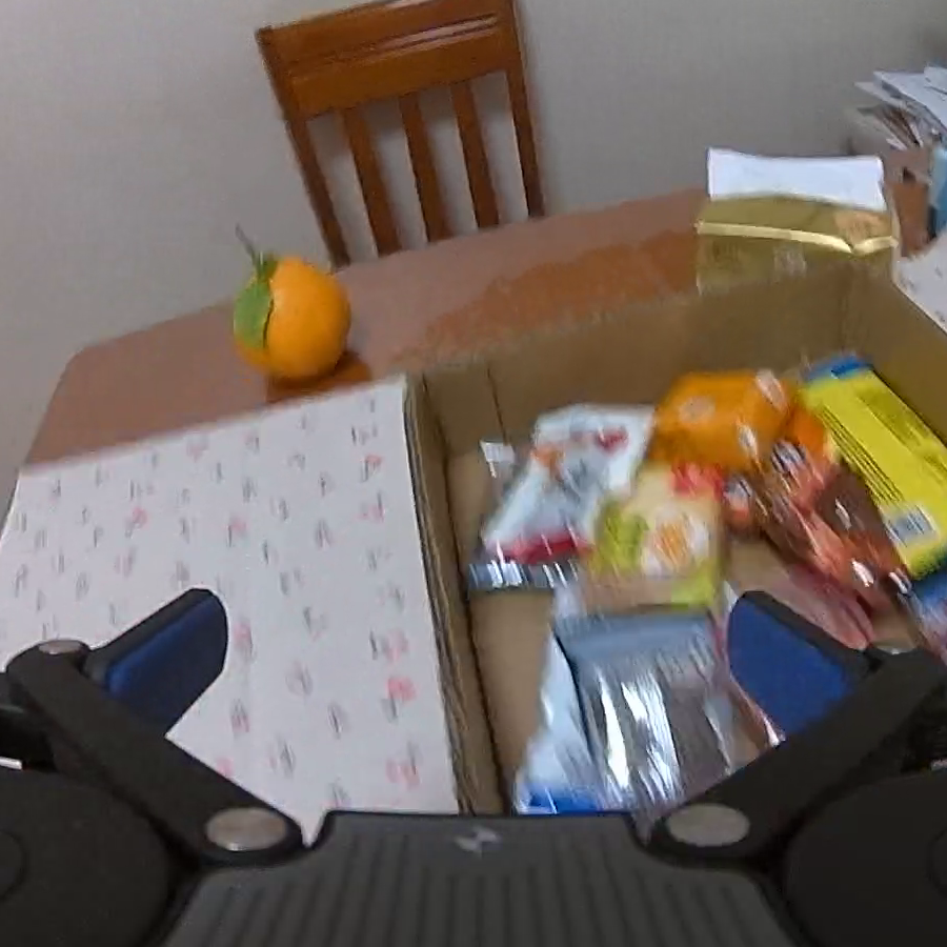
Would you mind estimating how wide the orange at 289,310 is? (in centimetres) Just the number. 7.7
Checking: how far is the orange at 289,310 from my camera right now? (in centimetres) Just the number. 48.4
